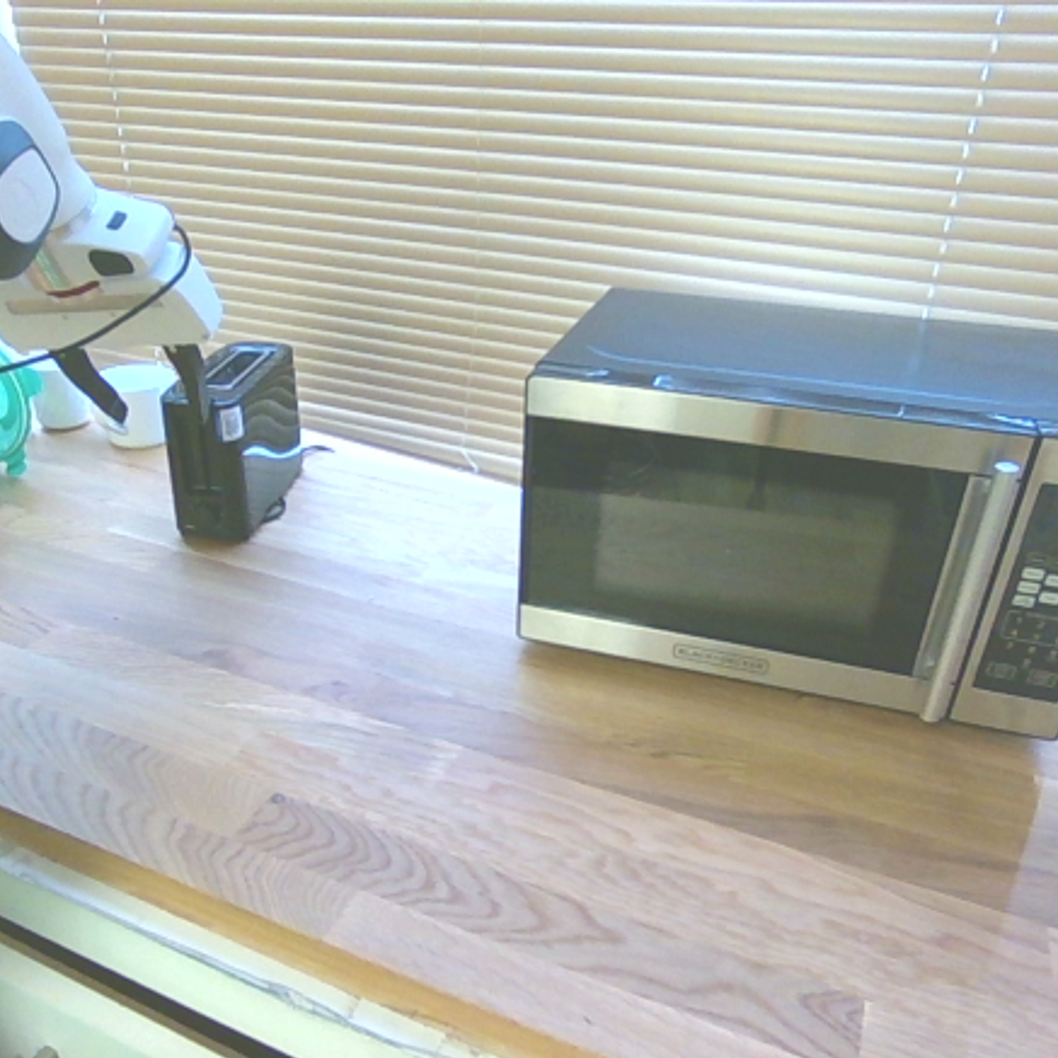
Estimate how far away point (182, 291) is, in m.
0.743
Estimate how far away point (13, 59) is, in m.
0.636
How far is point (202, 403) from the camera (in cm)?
86.0
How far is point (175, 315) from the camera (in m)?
0.769
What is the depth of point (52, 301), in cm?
78.2
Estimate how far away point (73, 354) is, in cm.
83.5
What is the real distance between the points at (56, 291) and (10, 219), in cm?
14.4
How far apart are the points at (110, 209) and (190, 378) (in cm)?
15.5
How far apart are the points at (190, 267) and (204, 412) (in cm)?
15.2
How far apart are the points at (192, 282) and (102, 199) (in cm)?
8.5
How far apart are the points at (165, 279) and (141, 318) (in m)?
0.060
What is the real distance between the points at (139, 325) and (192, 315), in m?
0.055
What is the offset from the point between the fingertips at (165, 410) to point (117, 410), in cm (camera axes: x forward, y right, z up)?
-0.4, -4.3, -0.1
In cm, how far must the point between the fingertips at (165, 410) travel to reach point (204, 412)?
4.9
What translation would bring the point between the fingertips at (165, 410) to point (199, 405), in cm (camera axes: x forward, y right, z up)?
-3.0, 4.0, -0.1
